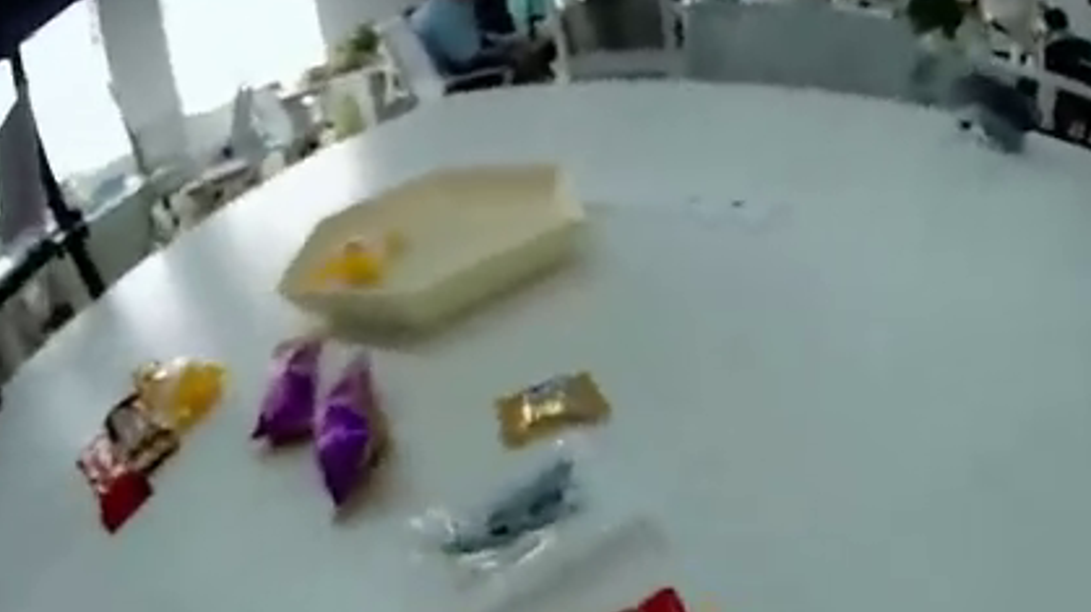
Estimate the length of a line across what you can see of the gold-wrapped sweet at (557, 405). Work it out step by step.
Physical size ≈ 4.4 cm
Opposite edges: (500, 423), (599, 393)
Size in pixels = √((599 - 500)² + (423 - 393)²) = 103 px
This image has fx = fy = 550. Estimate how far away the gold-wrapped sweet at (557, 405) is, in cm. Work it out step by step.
Depth = focal length · physical size / size in pixels = 550 · 4.4 / 103 = 23.5 cm
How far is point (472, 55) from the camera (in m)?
2.041
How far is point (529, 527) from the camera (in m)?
0.176
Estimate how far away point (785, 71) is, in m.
0.860
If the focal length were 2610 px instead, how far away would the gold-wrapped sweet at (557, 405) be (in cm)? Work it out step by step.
Depth = focal length · physical size / size in pixels = 2610 · 4.4 / 103 = 111.5 cm
